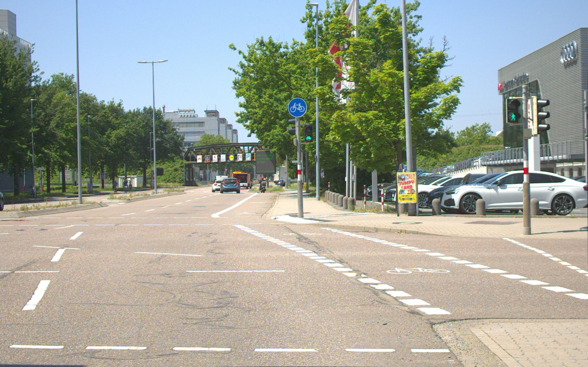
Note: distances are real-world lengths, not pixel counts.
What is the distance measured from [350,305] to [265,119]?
56.2 metres

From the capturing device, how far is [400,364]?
26.5 feet

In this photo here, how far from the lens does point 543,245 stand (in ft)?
64.6

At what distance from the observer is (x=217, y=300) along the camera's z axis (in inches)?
463

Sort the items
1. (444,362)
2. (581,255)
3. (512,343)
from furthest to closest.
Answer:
(581,255) → (512,343) → (444,362)

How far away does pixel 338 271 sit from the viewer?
1493 centimetres

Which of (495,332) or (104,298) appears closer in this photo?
(495,332)

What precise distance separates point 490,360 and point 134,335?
3216mm

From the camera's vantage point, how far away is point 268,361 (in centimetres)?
820

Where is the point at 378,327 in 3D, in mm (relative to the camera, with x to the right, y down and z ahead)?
(805, 1361, 9737)

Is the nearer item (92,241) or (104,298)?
(104,298)

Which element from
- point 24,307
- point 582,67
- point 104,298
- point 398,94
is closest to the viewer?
point 24,307

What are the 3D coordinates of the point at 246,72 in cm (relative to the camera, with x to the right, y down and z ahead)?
(-294, -679, 6689)

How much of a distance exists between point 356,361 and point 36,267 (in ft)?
28.8

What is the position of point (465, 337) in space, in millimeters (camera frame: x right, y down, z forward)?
(1527, 1379, 9232)

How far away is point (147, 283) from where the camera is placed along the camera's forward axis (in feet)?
44.2

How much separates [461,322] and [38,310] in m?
4.36

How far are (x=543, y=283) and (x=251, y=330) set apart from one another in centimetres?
514

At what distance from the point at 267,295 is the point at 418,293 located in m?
1.80

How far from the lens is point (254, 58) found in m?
67.4

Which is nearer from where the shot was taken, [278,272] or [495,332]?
[495,332]

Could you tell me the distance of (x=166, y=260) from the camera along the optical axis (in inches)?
666

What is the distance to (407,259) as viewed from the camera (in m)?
16.7
